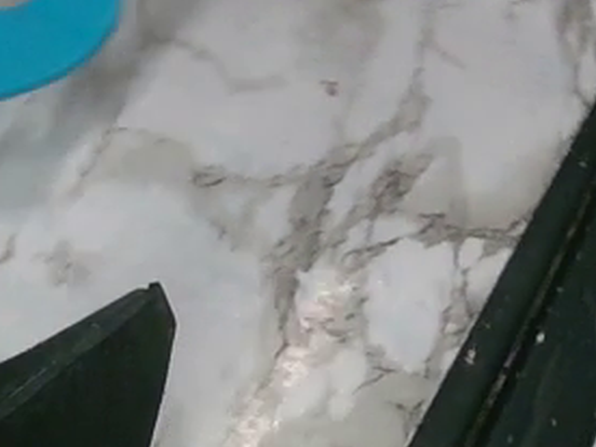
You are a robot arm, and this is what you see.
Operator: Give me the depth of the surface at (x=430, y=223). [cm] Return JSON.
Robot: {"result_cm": 35.7}
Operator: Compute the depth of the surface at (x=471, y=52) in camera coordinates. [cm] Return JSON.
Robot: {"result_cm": 39.2}
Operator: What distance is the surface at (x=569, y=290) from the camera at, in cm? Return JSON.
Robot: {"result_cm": 37.7}
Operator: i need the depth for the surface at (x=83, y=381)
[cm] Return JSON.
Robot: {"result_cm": 11.8}
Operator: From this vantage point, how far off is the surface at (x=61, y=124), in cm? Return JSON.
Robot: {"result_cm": 31.1}
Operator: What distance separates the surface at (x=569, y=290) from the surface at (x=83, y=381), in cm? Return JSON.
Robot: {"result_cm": 30.1}
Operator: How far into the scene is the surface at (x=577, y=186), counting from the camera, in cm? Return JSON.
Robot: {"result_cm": 39.8}
